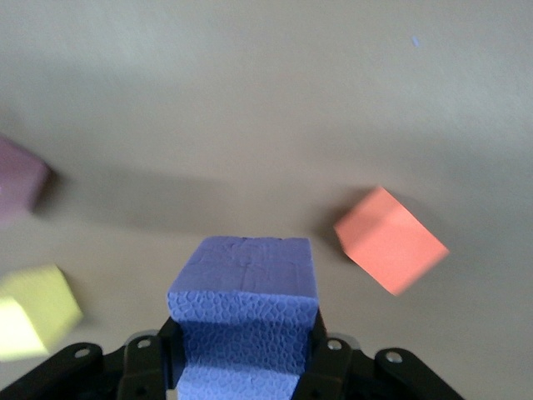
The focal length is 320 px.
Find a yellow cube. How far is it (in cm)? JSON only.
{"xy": [39, 310], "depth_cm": 33.0}
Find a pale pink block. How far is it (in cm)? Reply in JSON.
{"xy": [22, 171], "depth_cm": 29.6}
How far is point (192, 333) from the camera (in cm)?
12.9
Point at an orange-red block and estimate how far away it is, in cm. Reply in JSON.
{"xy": [381, 237], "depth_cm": 26.8}
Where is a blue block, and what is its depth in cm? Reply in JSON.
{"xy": [243, 299], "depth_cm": 12.3}
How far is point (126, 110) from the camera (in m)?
0.30
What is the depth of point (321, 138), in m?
0.30
